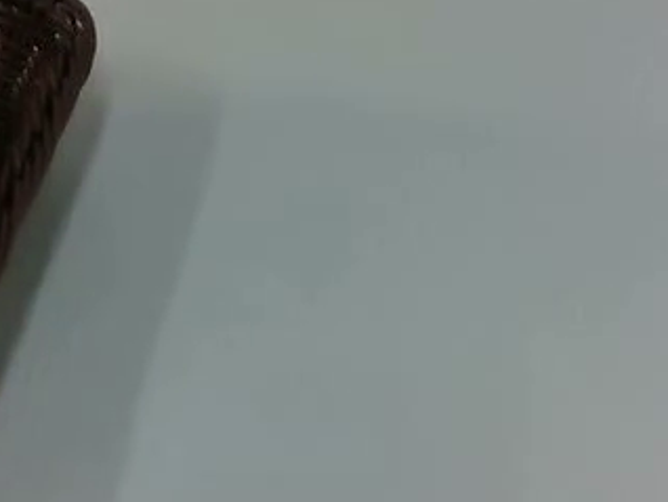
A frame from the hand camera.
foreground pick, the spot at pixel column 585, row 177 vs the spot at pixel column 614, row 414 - The spot at pixel column 614, row 414.
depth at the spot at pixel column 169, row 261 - 0.501 metres.
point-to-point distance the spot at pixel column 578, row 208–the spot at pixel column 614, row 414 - 0.103 metres.
